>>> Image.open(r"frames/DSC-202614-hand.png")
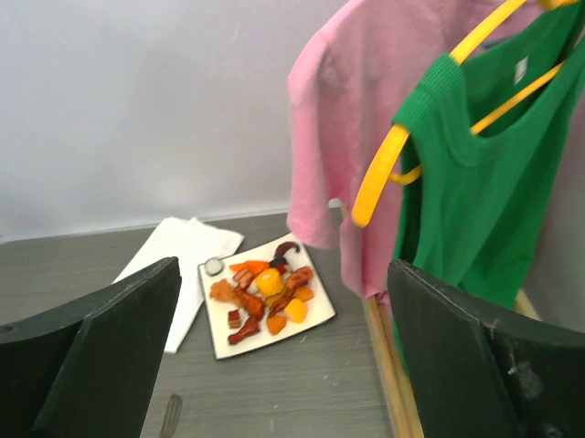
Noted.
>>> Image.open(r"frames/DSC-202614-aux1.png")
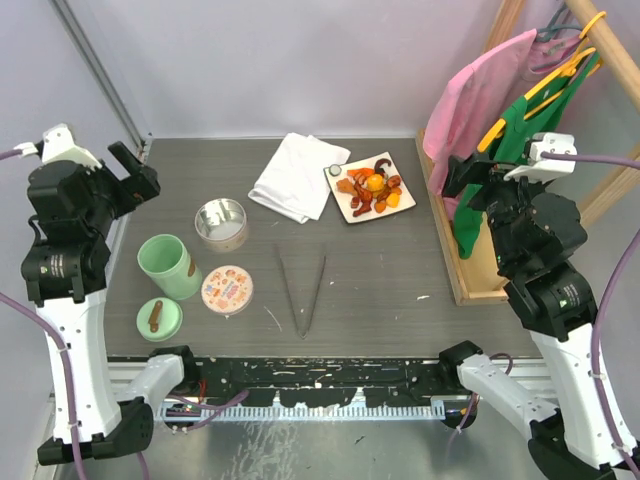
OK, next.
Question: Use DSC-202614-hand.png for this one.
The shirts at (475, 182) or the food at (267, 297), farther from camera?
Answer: food

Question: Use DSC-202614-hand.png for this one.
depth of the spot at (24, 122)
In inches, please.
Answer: 27.1

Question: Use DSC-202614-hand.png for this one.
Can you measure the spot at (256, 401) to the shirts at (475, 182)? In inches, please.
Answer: 17.6

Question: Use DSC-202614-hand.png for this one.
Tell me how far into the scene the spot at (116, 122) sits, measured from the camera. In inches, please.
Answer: 27.0

